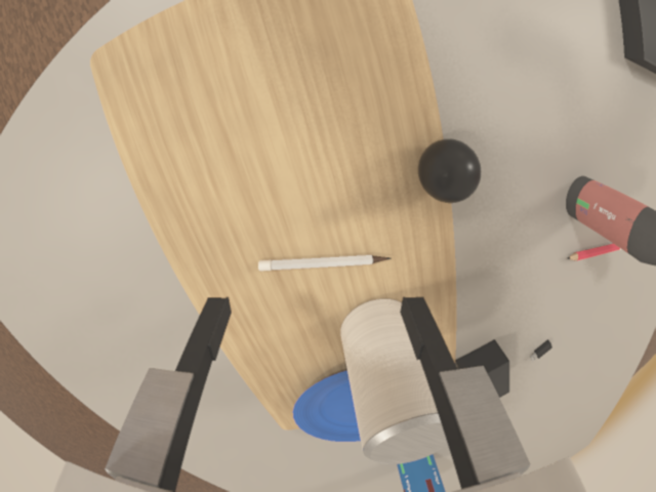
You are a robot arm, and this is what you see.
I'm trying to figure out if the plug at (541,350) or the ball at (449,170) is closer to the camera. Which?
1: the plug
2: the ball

2

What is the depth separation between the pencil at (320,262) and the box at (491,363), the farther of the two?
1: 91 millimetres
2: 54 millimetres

2

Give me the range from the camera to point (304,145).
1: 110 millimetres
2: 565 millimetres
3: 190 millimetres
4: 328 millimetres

3

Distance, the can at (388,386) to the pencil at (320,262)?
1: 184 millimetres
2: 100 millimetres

2

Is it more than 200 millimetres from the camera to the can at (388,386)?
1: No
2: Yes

1

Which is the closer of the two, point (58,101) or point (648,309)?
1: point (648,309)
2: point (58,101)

2

